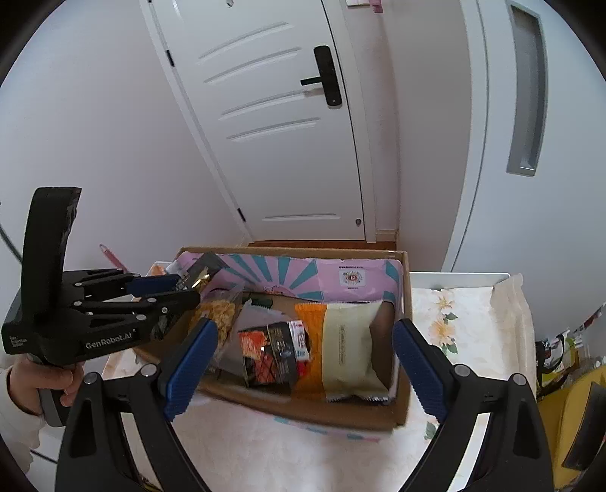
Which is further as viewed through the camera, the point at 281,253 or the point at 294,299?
the point at 294,299

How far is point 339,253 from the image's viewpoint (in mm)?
240

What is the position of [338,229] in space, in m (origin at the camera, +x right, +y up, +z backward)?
(0.199, 0.159, -1.330)

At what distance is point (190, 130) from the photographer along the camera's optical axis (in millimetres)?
950

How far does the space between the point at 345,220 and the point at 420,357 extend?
123.1 cm

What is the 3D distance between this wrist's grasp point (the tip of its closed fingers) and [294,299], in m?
0.186

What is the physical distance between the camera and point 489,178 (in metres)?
0.183

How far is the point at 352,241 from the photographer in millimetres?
1374

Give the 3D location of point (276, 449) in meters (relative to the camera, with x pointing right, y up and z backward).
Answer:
(-0.030, -0.216, -0.195)

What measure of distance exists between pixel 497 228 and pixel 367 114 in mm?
793

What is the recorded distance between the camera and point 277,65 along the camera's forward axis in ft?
2.277

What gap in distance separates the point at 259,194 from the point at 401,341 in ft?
4.097

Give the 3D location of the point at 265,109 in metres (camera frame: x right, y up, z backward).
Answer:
(-0.164, 0.643, -0.862)

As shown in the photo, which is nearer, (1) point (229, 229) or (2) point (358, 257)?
(2) point (358, 257)

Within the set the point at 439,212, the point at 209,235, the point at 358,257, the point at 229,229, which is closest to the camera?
the point at 358,257

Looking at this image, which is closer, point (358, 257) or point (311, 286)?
point (358, 257)

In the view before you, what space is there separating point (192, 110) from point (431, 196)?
1.105 meters

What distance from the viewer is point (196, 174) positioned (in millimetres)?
1053

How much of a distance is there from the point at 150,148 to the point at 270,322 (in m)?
0.951

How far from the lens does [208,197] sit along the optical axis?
1.163 m

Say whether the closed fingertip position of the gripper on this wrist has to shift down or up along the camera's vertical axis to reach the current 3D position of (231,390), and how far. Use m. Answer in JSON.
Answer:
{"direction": "down", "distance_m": 0.080}

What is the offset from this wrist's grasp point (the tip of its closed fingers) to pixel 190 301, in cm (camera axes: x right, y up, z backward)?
(-9.1, 0.1, -4.0)

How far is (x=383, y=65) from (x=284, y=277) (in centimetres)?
88.1

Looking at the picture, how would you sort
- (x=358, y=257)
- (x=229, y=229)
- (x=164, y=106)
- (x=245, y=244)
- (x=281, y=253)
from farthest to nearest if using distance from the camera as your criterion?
(x=245, y=244) → (x=229, y=229) → (x=164, y=106) → (x=281, y=253) → (x=358, y=257)

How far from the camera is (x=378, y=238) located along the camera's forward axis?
130.5 cm

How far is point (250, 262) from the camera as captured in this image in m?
0.289

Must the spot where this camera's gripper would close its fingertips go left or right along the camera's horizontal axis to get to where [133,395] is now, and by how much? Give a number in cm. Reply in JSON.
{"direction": "left", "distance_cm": 5.6}
